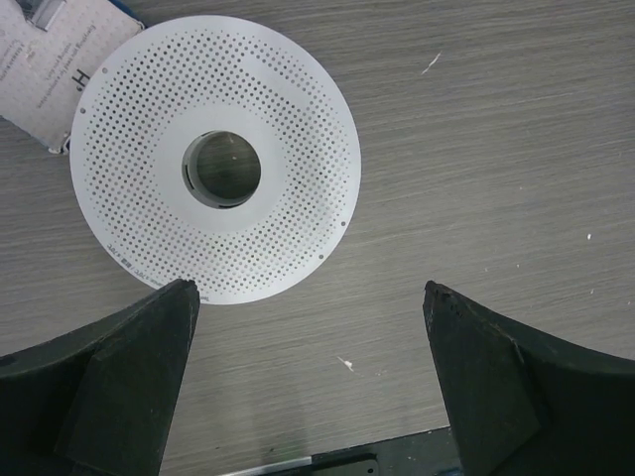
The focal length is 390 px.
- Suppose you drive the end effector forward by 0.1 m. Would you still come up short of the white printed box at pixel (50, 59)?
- yes
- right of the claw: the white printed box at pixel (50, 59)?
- no
